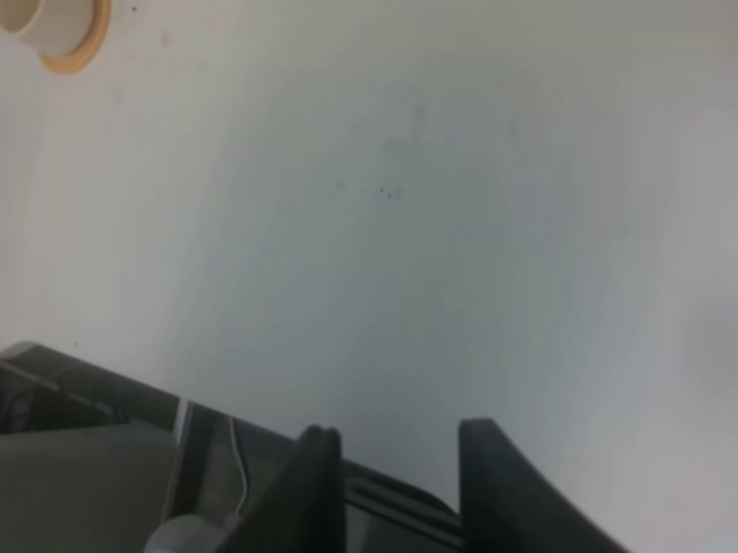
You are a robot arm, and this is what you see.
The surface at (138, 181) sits 44.2 cm from the camera.
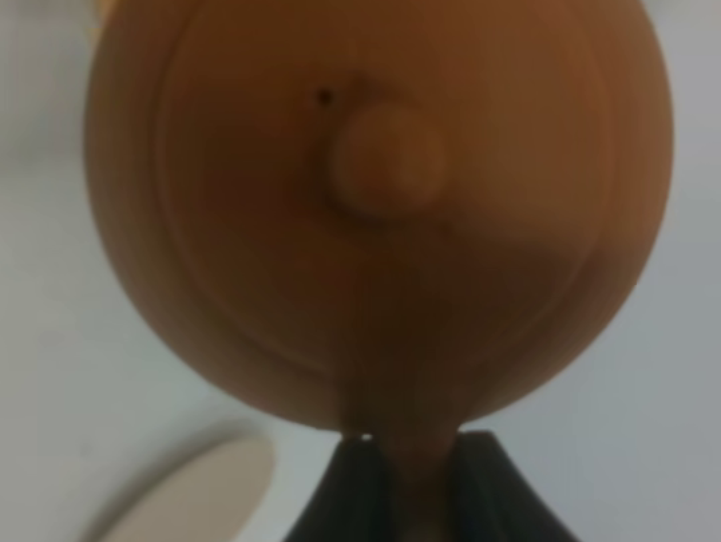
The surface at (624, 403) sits 51.1 cm from the camera.
